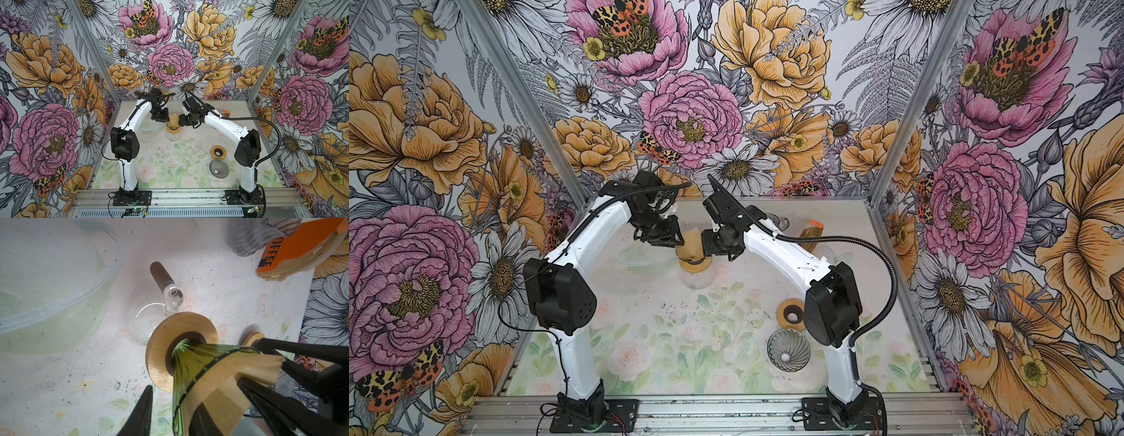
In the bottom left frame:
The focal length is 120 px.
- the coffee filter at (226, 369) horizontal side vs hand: Right
